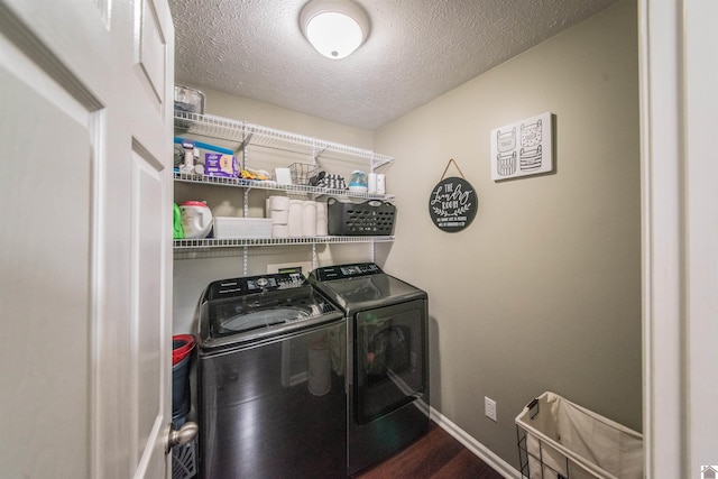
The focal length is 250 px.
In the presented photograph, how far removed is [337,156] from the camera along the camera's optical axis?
7.35 ft

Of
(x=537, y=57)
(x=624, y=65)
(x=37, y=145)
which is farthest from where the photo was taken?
(x=537, y=57)

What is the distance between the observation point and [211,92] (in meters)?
1.70

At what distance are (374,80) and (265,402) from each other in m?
1.91

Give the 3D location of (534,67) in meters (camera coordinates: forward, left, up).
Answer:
(1.33, -0.94, 0.92)

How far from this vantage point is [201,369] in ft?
3.46

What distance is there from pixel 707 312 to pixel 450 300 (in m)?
1.44

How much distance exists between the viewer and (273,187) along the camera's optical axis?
5.33 feet

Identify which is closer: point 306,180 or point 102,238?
point 102,238

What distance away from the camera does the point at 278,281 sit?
176cm

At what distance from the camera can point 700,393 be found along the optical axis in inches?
14.9

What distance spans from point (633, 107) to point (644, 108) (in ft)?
3.03

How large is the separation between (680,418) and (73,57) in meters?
0.97

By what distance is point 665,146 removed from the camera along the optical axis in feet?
1.36

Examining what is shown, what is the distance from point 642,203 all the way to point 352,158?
6.84 ft

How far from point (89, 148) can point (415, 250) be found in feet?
6.26

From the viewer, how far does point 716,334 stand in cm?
37

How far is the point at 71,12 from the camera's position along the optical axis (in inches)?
11.0

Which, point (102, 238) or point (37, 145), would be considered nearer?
point (37, 145)

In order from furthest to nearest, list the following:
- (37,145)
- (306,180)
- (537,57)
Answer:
(306,180) → (537,57) → (37,145)

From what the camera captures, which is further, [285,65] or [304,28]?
[285,65]

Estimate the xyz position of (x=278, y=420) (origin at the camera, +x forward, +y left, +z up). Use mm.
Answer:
(1187, 382, -860)

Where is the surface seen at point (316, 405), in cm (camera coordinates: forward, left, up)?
(129, 22, -86)
